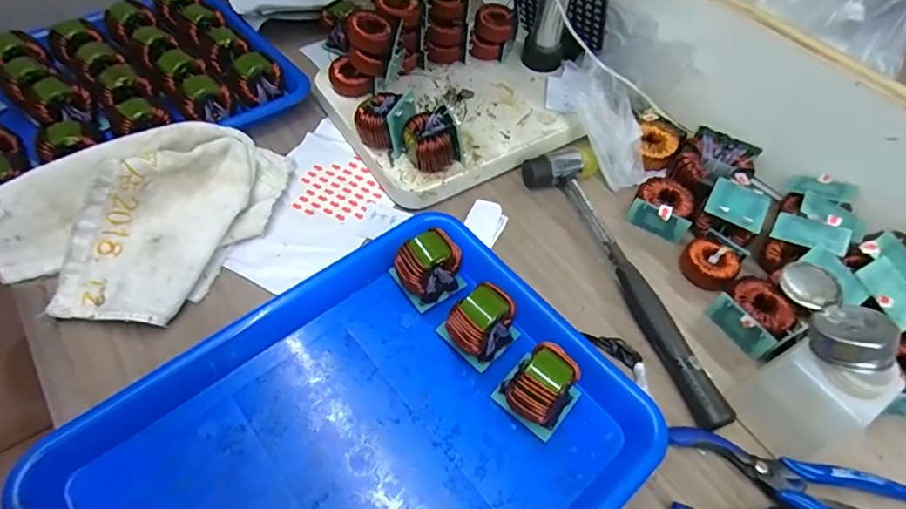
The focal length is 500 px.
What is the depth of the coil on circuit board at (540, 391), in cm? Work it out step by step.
Edge pixels: (570, 356), (517, 420)
Actual size parallel to the image plane ≈ 5.5 cm
Apparent size = sqrt((570 - 517)^2 + (420 - 356)^2) = 83 px
Depth = focal length * actual size / apparent size = 500 * 5.5 / 83 = 33.1 cm
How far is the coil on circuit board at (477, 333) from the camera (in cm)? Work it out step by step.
Edge pixels: (509, 296), (457, 351)
Actual size parallel to the image plane ≈ 5.4 cm
Apparent size = sqrt((509 - 457)^2 + (351 - 296)^2) = 76 px
Depth = focal length * actual size / apparent size = 500 * 5.4 / 76 = 35.5 cm
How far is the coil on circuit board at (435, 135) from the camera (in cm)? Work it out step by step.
Edge pixels: (424, 111), (443, 171)
Actual size parallel to the image plane ≈ 5.4 cm
Apparent size = sqrt((443 - 424)^2 + (171 - 111)^2) = 63 px
Depth = focal length * actual size / apparent size = 500 * 5.4 / 63 = 42.9 cm
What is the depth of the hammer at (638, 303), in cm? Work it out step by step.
Edge pixels: (542, 155), (734, 421)
Actual size parallel to the image plane ≈ 26.9 cm
Apparent size = sqrt((734 - 542)^2 + (421 - 155)^2) = 328 px
Depth = focal length * actual size / apparent size = 500 * 26.9 / 328 = 41.0 cm
